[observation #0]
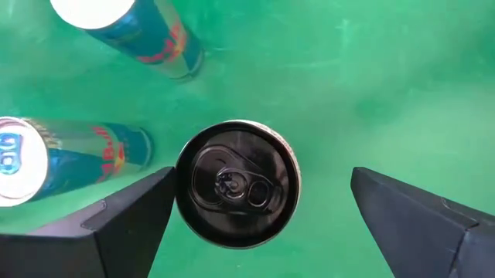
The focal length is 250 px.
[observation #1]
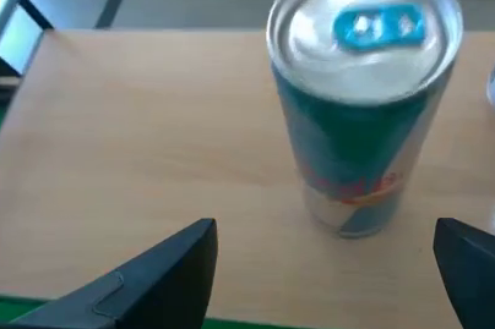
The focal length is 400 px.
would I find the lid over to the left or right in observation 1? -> right
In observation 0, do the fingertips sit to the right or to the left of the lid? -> right
